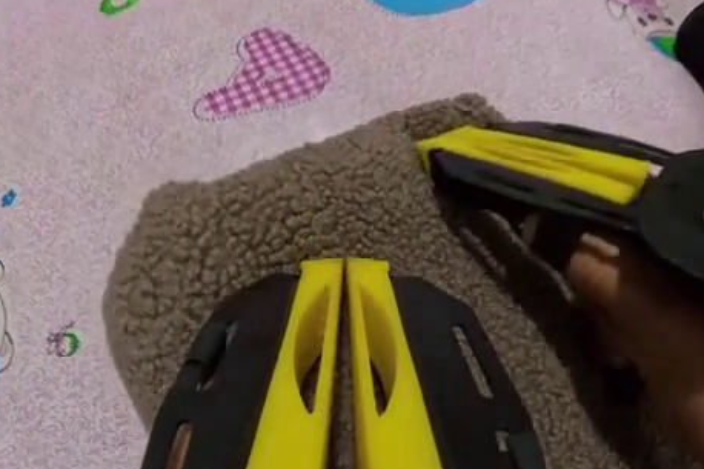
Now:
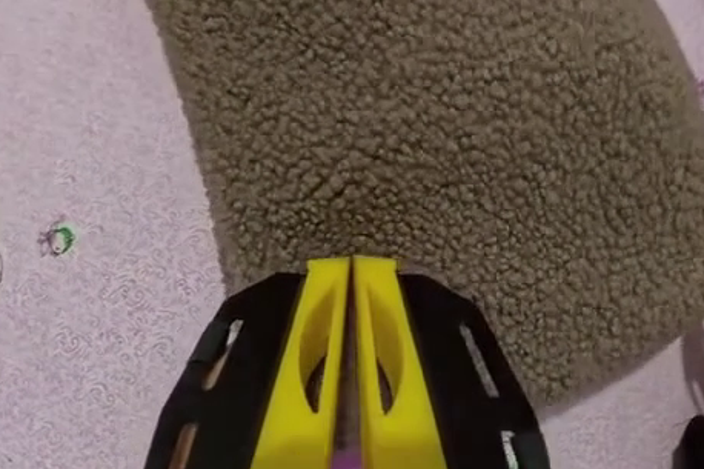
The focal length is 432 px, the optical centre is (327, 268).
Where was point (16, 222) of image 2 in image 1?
[30, 317]
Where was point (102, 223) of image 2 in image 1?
[105, 338]
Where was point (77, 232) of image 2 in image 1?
[83, 341]
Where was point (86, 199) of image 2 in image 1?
[95, 312]
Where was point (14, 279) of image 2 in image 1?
[21, 367]
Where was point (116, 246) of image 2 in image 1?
[114, 362]
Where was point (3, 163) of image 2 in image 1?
[28, 259]
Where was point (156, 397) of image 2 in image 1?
out of view
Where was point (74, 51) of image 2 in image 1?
[105, 168]
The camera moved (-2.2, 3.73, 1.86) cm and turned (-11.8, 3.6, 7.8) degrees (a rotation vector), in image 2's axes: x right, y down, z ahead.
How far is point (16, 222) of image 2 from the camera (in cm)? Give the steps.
Match in image 1: (30, 317)
Lens distortion: too large to triangulate
Depth ≈ 21.8 cm
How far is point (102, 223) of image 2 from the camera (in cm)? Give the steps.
Match in image 1: (105, 338)
Lens distortion: too large to triangulate
Depth ≈ 22.0 cm
